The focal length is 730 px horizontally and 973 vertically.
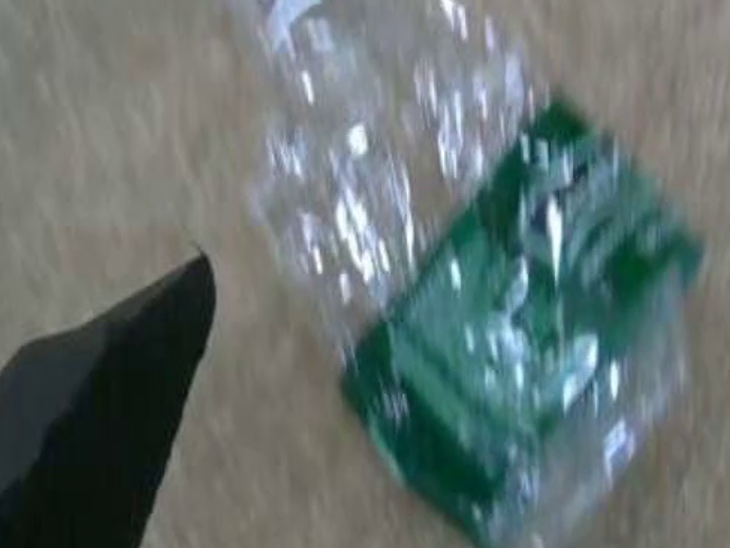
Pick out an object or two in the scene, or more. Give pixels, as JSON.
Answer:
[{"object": "bottle", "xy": [452, 258]}]

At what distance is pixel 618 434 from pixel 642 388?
12 millimetres

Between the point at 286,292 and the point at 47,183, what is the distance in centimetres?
7.9

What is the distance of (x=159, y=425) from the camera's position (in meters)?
0.11

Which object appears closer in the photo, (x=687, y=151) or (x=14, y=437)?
(x=14, y=437)

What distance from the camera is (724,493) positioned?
0.621ft

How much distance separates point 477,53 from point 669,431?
10.4 centimetres

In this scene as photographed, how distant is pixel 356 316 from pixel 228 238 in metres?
0.04

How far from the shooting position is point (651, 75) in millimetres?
221

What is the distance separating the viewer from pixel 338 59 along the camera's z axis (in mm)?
233

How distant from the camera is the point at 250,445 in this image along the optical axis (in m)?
0.21

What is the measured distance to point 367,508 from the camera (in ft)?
0.66

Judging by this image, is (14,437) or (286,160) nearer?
(14,437)

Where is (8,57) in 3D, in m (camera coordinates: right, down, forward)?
(-0.112, -0.052, 0.247)

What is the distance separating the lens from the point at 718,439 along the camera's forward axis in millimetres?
193

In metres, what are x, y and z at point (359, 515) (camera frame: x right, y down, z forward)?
(-0.001, 0.049, 0.200)

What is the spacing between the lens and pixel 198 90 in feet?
0.78
